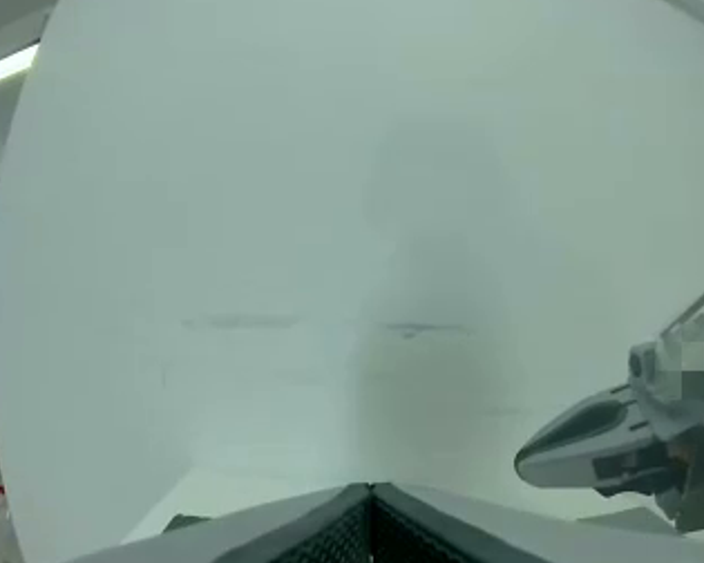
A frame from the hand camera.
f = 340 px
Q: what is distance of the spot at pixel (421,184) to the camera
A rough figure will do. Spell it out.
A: Sixty-one centimetres
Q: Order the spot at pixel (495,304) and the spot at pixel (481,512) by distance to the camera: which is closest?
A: The spot at pixel (481,512)
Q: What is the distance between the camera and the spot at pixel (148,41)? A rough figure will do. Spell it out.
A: Sixty-four centimetres
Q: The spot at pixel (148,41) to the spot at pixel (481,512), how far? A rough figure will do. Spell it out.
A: Ninety-nine centimetres
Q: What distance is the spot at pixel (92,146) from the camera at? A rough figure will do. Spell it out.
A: Sixty-two centimetres
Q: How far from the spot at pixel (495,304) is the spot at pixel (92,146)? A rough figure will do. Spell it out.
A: Eighty-nine centimetres
